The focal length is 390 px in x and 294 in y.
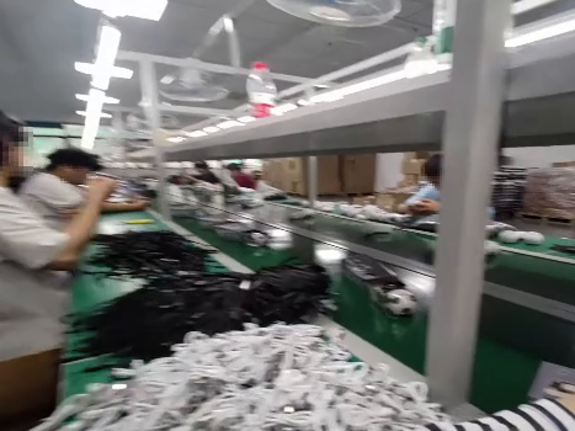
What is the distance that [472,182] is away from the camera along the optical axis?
0.34 metres

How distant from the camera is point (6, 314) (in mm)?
1187

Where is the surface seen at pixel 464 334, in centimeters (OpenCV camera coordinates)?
(19.1, 17.2, 38.3)

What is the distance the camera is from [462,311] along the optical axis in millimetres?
374

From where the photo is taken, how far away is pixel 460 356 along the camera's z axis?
39.1 cm

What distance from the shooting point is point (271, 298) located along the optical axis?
2.357 feet

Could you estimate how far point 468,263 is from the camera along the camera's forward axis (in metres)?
0.36

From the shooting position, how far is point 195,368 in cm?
49.6

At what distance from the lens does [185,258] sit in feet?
4.30

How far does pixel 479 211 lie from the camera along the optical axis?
34.5cm
